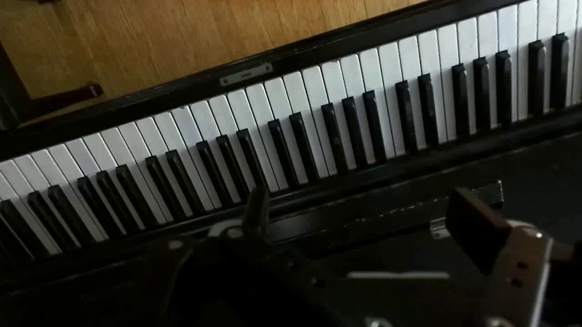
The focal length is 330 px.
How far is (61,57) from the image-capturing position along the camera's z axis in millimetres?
1052

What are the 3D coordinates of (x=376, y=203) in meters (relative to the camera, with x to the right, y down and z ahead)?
(0.106, 0.049, 0.425)

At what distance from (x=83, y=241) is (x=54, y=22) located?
2.911 ft

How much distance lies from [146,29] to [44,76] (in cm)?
37.1

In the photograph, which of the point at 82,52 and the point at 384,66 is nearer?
the point at 384,66

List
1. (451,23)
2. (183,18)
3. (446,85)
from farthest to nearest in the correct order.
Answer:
1. (183,18)
2. (446,85)
3. (451,23)

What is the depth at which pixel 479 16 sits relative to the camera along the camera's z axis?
384 mm

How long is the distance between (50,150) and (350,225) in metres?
0.387

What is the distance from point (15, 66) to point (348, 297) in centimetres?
136.2

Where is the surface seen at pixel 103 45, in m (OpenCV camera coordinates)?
(-0.592, -0.372, 1.042)

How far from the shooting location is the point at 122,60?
3.471ft

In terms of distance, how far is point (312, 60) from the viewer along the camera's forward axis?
16.22 inches

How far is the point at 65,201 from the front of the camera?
443mm

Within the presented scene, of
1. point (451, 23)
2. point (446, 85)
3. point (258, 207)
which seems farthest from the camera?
point (446, 85)

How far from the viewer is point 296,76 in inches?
15.67

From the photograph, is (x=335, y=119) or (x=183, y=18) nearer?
(x=335, y=119)

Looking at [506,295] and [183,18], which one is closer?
[506,295]

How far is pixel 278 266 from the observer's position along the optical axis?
9.0 cm

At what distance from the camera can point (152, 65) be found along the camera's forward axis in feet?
3.491

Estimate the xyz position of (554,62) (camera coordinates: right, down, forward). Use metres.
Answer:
(0.319, -0.125, 0.407)

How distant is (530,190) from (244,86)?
1.240 feet

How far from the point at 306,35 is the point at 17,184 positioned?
0.860 metres

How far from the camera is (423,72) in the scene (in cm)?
40.5
